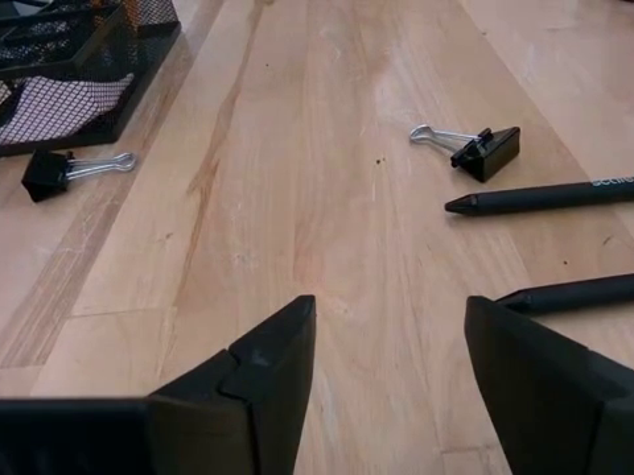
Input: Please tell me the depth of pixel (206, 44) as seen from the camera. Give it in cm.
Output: about 41 cm
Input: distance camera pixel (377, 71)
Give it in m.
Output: about 0.31 m
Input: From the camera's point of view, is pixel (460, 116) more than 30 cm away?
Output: no
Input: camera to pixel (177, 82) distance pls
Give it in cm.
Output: about 34 cm
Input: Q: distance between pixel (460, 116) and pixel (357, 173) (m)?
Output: about 0.08 m
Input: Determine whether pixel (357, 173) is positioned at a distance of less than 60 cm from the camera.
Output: yes
